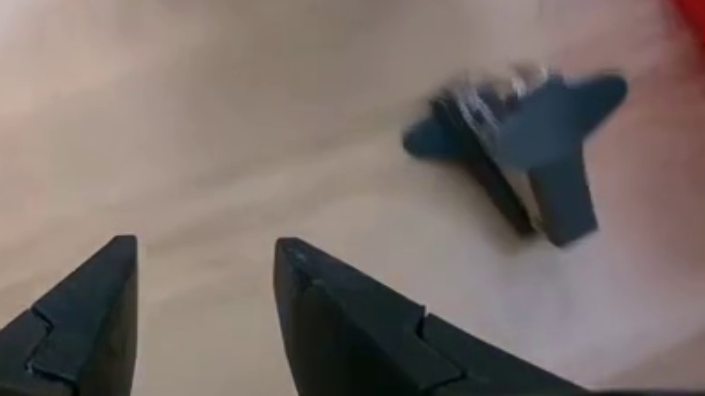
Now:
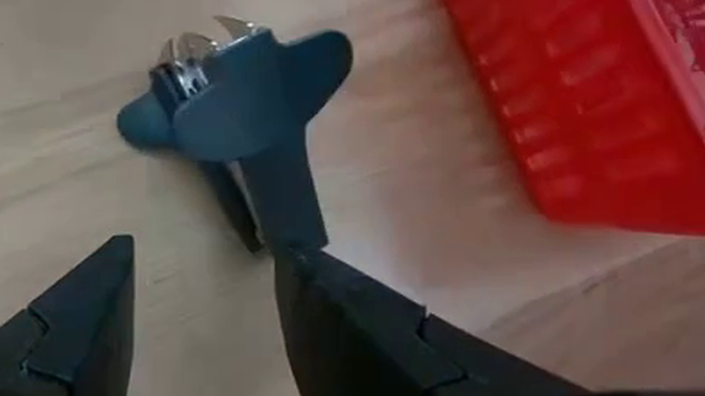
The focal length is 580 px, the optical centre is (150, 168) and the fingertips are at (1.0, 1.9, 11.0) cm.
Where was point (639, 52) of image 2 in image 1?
out of view
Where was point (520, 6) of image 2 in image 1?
out of view
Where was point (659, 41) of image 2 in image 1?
out of view
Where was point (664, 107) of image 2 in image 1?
out of view
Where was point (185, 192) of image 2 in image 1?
[461, 191]
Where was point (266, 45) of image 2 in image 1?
[558, 88]
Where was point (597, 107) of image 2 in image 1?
out of view
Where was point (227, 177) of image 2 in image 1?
[501, 179]
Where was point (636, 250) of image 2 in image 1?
out of view
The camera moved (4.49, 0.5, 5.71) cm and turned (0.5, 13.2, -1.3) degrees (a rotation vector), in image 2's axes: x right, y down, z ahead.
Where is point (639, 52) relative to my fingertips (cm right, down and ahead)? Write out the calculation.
In image 1: out of view, so can't triangulate
Estimated depth ~ 9.9 cm
Right of the camera = (x - centre x) * depth / focal length = (639 - 150) * 9.9 / 580 = 8.3 cm
Down from the camera = (y - centre y) * depth / focal length = (52 - 168) * 9.9 / 580 = -2.0 cm
Offset = (right, down, depth) - fingertips = (8.3, -2.0, 9.9) - (1.0, 1.9, 11.0) = (7.3, -3.9, -1.1) cm
Between the fingers? no
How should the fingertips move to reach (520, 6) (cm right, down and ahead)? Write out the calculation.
In image 1: out of view, so can't triangulate
Estimated depth ~ 12.6 cm
Right of the camera = (x - centre x) * depth / focal length = (520 - 150) * 12.6 / 580 = 8.0 cm
Down from the camera = (y - centre y) * depth / focal length = (6 - 168) * 12.6 / 580 = -3.5 cm
Offset = (right, down, depth) - fingertips = (8.0, -3.5, 12.6) - (1.0, 1.9, 11.0) = (7.0, -5.4, 1.6) cm
Between the fingers? no
